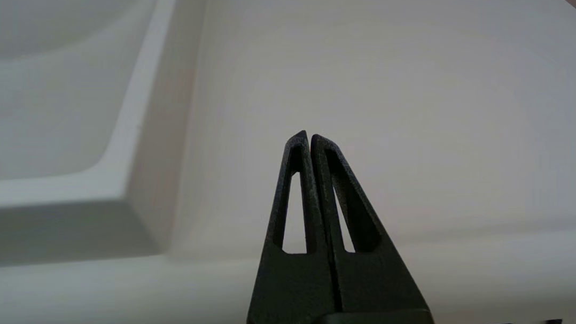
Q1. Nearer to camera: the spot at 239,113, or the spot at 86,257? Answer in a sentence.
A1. That would be the spot at 86,257.

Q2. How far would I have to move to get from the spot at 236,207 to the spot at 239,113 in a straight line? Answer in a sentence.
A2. My estimate is 8.6 centimetres.

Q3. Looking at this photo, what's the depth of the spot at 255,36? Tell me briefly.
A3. 33.7 centimetres or so.

